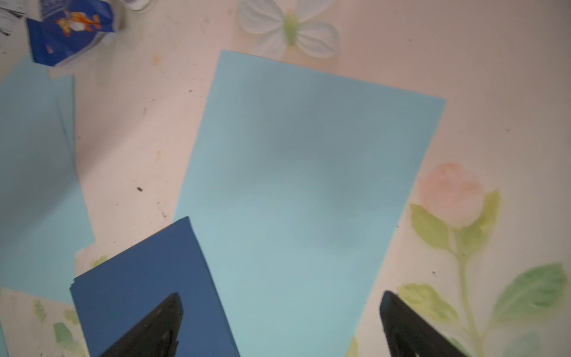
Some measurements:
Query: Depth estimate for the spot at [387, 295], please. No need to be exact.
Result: Approximately 89 mm.
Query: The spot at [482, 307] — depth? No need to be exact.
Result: Approximately 152 mm.
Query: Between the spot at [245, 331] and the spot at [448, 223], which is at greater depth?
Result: The spot at [245, 331].
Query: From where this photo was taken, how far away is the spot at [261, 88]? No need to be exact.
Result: Approximately 205 mm.
